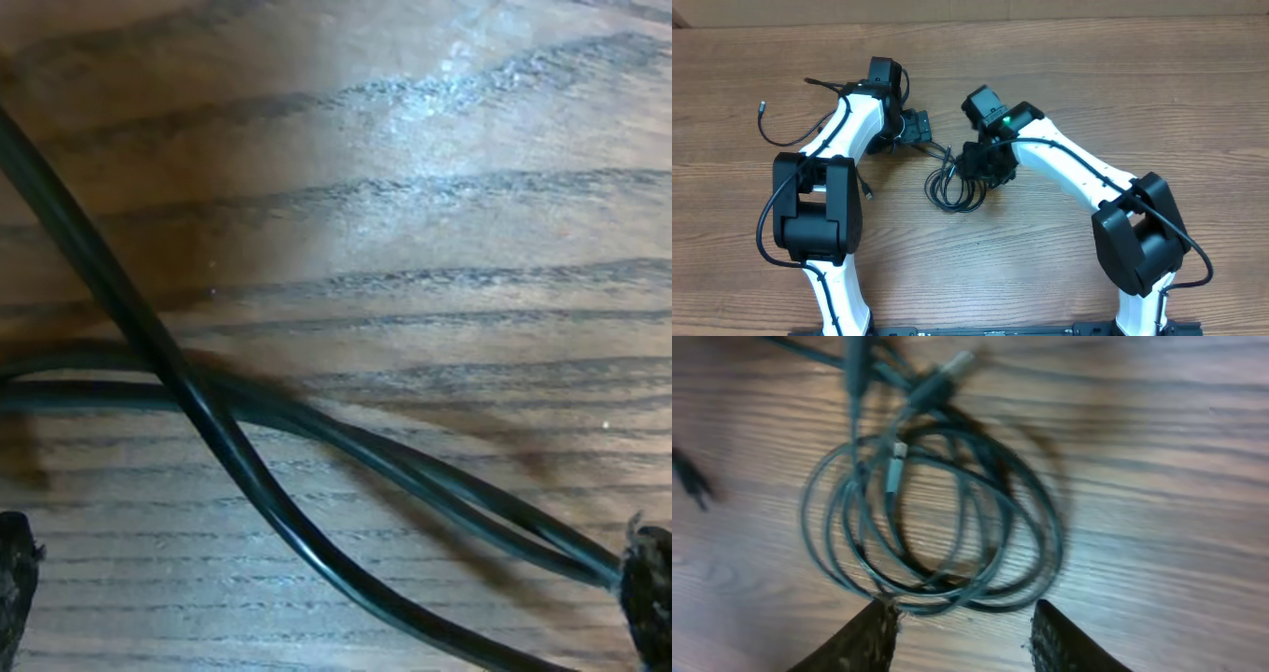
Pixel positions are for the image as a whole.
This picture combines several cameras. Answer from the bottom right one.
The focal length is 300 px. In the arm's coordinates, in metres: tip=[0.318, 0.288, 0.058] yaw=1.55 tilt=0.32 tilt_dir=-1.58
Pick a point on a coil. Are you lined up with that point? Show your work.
Coil: at (933, 513)
Spot straight below the gripper: (1010, 519)
Error right in the image ≈ -0.042 m
Error up in the image ≈ -0.005 m
Image right, in the arm's axes = (cos(yaw), sin(yaw)) = (cos(1.55), sin(1.55)) = (0.021, 1.000)
Image up, in the arm's axes = (-sin(yaw), cos(yaw)) = (-1.000, 0.021)
Move = error right × image right + error up × image up = -0.042 × (0.021, 1.000) + (-0.005) × (-1.000, 0.021) = (0.004, -0.042) m
Target = tip + move = (0.318, 0.288) + (0.004, -0.042) = (0.322, 0.246) m
Length of the move = √(0.004² + (-0.042)²) = 0.042 m
Lined up (within 0.02 m)? 0.042 ≥ 0.02, so no
